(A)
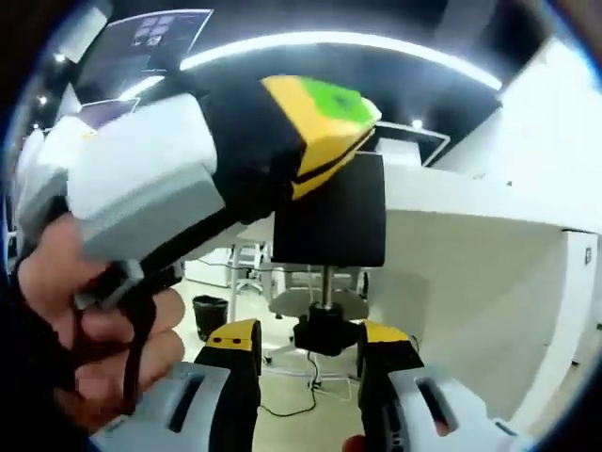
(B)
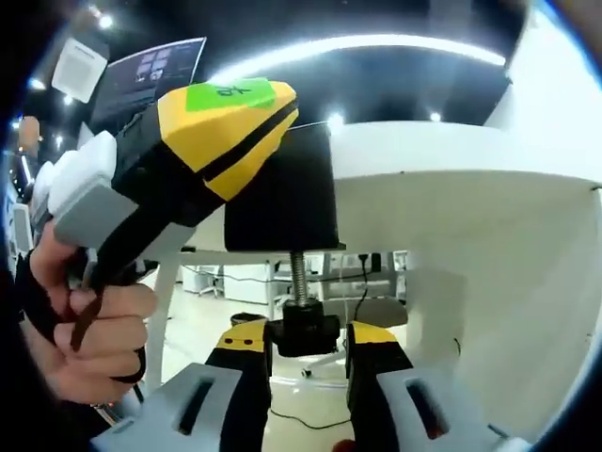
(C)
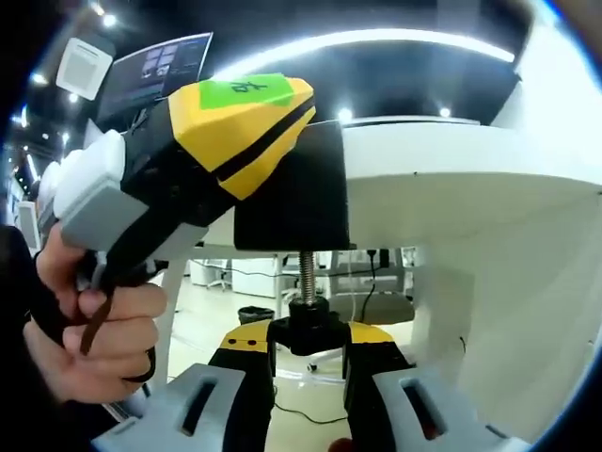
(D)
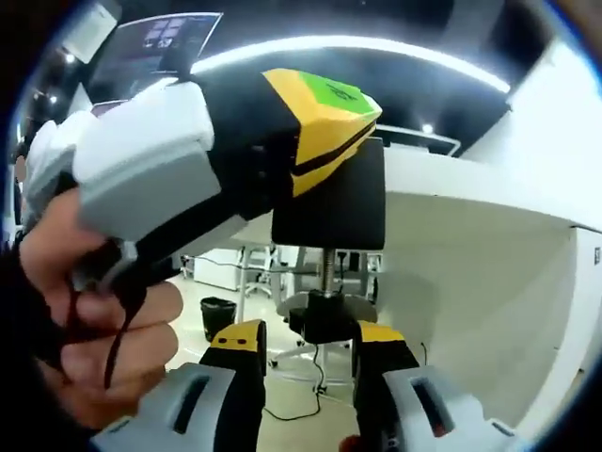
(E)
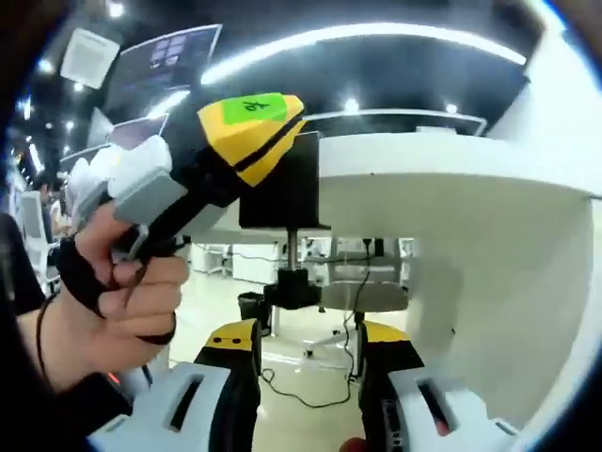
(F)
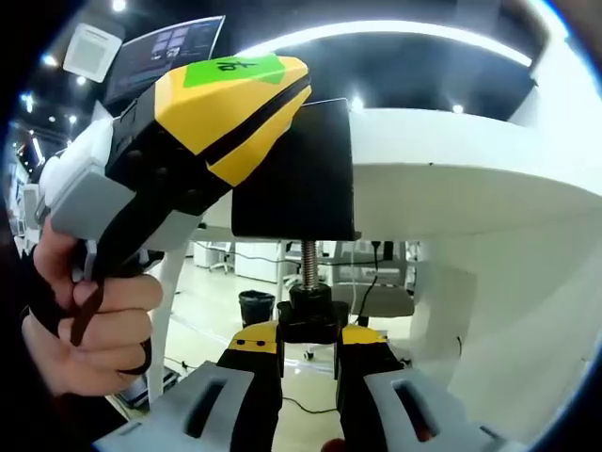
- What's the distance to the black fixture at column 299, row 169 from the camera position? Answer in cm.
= 6.8
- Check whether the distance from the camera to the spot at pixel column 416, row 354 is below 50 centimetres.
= No
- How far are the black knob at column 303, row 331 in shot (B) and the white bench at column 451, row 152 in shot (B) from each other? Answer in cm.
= 10.7
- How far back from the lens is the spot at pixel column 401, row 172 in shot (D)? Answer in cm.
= 8.7
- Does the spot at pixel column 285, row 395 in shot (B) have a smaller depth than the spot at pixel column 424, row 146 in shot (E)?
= No
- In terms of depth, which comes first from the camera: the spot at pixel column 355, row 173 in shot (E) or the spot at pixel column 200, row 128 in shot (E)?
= spot at pixel column 200, row 128 in shot (E)
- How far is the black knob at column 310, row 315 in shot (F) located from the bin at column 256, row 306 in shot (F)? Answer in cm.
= 128.0
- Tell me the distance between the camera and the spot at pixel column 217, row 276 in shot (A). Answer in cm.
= 262.6
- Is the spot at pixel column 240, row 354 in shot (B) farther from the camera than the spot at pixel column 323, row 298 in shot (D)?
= No
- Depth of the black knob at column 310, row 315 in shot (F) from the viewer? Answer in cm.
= 8.9
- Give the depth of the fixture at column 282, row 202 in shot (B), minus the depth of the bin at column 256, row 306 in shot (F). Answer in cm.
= -113.8
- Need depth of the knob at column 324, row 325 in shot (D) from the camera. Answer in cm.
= 9.2
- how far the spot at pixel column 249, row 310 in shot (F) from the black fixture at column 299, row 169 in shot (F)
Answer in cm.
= 135.2
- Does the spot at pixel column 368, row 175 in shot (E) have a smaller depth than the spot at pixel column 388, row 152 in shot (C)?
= No
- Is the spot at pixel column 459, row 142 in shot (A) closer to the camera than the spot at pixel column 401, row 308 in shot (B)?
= No
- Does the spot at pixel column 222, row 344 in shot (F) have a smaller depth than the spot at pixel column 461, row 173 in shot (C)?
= No
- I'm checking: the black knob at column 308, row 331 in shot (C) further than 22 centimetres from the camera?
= No
